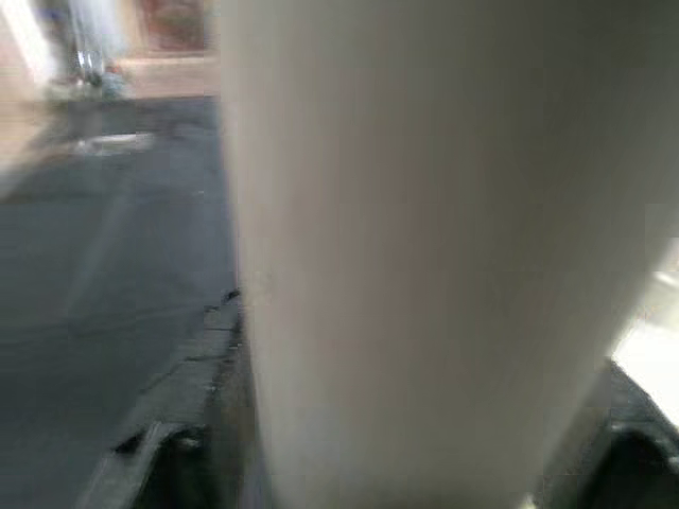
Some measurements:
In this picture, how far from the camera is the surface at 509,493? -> around 6.3 centimeters
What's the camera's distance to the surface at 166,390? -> around 6.3 centimeters
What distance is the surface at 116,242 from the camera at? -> around 39.6 centimeters
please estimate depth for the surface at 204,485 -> around 6.1 centimeters
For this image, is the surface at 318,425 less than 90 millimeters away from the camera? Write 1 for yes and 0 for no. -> 1
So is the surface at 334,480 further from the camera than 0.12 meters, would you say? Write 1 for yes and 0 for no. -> 0
